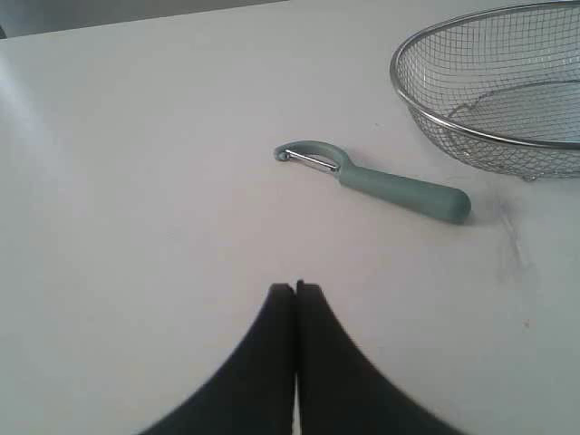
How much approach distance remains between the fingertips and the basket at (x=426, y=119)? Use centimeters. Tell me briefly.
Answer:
Something like 24.8 cm.
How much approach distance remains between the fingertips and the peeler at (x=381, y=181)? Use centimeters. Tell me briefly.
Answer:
Something like 20.7 cm.
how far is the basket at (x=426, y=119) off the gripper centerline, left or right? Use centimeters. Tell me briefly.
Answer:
Something like 10.6 cm to the right.
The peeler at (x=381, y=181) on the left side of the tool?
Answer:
No.
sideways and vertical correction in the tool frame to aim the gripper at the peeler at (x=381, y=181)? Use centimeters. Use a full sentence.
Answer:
Move the gripper 6.6 cm to the right and 3.1 cm down.
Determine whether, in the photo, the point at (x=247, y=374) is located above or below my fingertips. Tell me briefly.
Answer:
In the photo, the point at (x=247, y=374) is below the fingertips.
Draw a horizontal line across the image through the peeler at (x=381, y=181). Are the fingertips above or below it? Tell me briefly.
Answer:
The fingertips appear below the peeler at (x=381, y=181) in the image.
